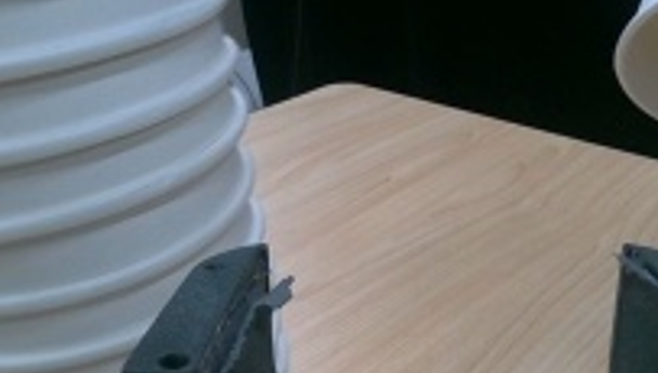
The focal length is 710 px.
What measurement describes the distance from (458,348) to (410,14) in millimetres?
1322

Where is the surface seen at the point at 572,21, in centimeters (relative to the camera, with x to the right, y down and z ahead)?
(42.1, -28.4, 122.6)

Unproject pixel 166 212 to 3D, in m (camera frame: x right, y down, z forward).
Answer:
(-0.031, 0.005, 0.140)

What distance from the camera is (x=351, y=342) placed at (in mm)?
329

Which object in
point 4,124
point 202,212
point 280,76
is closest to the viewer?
point 4,124

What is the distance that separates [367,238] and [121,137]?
11.55 inches

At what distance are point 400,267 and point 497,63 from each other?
3.590 feet

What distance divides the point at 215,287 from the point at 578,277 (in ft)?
1.020

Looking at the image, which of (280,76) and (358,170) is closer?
(358,170)

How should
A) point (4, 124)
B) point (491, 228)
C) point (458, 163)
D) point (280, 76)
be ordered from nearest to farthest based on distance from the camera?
point (4, 124) < point (491, 228) < point (458, 163) < point (280, 76)

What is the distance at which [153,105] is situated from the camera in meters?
0.132

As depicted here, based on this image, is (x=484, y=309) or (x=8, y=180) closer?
(x=8, y=180)

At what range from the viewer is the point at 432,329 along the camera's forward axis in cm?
33.4

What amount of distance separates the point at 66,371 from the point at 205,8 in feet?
0.251

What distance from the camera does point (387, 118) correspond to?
58.9cm

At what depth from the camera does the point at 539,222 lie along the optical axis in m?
0.418

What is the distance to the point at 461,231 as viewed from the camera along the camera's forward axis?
41.4 centimetres

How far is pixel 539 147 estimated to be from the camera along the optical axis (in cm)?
51.5

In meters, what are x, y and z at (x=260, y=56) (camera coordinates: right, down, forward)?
(-0.136, -0.261, 1.488)

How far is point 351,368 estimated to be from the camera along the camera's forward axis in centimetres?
31.3

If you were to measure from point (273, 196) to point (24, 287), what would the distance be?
0.343m

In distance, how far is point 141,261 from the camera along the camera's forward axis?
0.452 feet

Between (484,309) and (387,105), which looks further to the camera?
(387,105)
